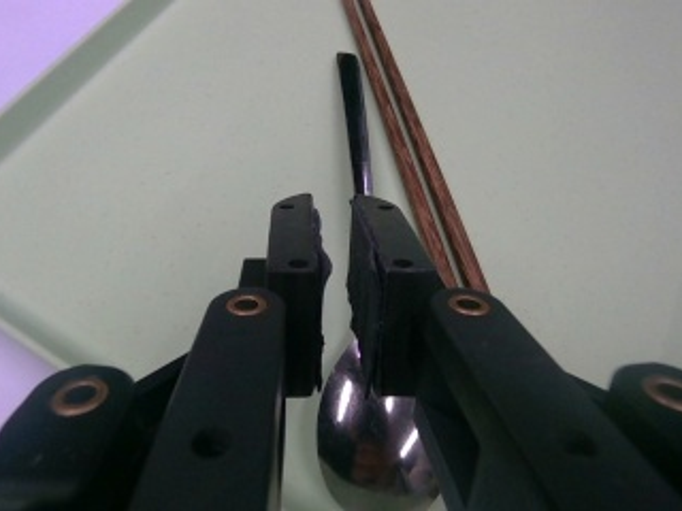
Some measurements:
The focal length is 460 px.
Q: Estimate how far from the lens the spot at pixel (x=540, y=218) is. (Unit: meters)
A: 0.176
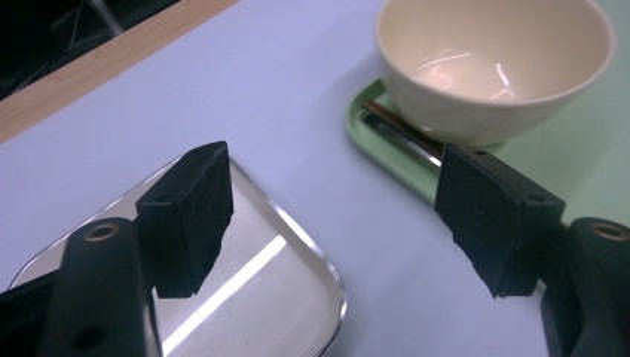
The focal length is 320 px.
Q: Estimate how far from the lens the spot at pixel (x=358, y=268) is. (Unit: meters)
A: 0.185
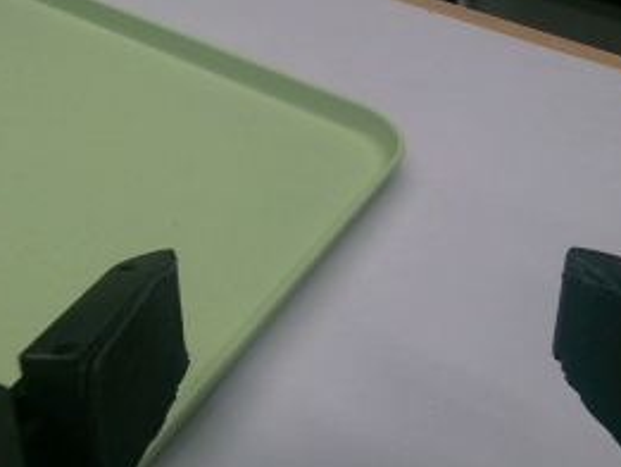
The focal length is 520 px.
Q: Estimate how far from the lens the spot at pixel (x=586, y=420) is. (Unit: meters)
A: 0.162
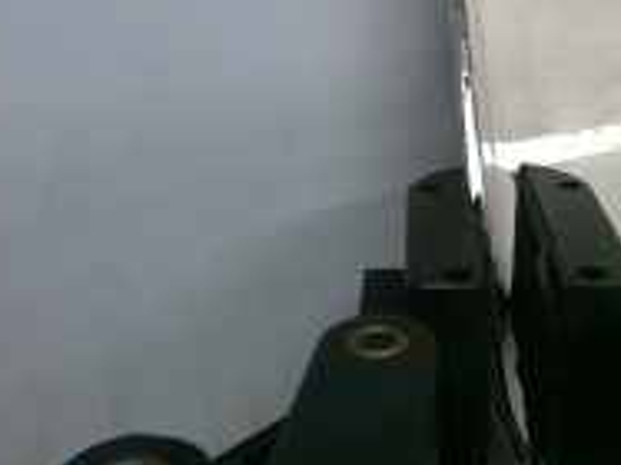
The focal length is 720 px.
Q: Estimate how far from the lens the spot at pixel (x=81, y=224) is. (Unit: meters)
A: 0.118
